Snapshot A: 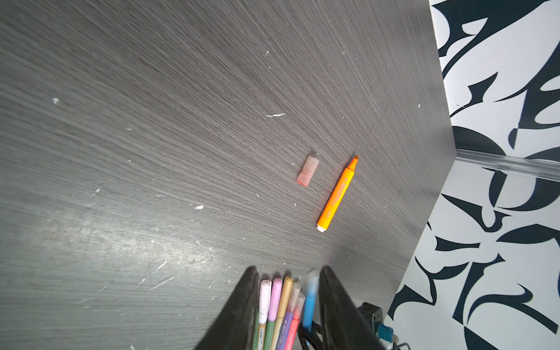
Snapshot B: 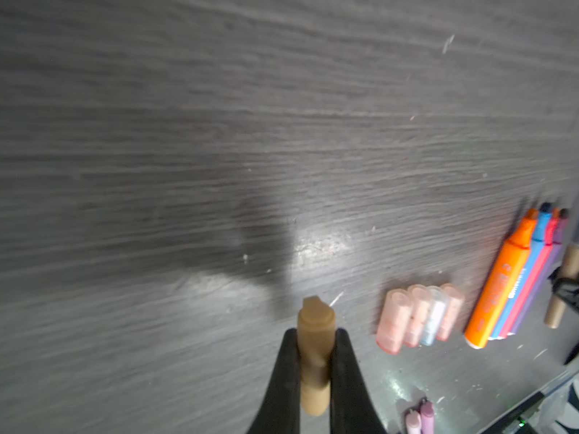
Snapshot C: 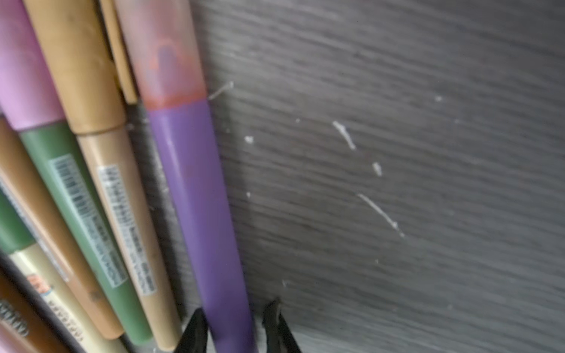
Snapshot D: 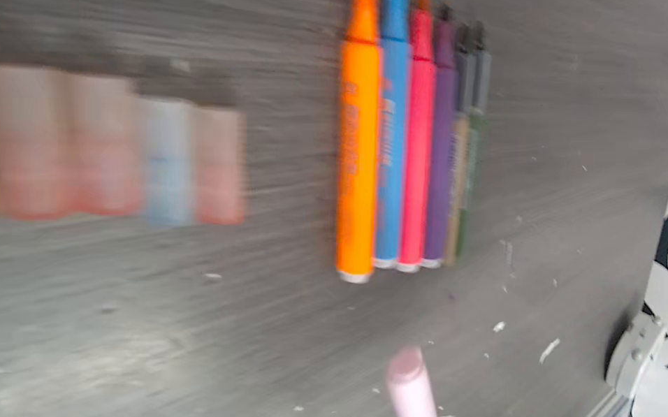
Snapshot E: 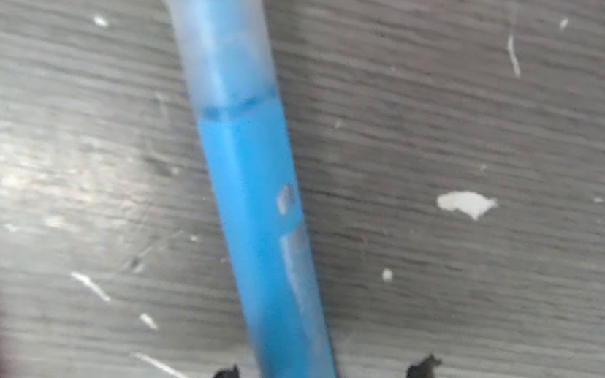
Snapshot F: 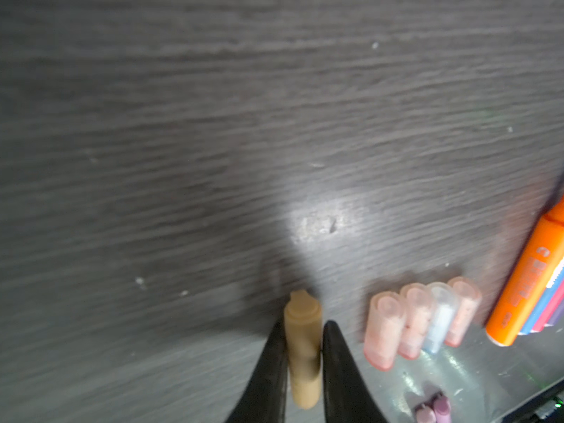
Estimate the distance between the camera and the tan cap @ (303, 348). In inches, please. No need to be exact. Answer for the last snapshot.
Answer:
3 inches
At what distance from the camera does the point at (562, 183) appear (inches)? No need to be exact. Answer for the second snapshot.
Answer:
6 inches
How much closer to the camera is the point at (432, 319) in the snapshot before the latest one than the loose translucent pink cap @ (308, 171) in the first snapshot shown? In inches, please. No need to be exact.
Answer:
5 inches
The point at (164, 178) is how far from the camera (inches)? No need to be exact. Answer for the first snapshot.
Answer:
6 inches
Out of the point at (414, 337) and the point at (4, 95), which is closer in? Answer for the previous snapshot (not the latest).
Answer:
the point at (4, 95)
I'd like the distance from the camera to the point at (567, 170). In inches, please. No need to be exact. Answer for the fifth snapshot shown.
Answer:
4 inches
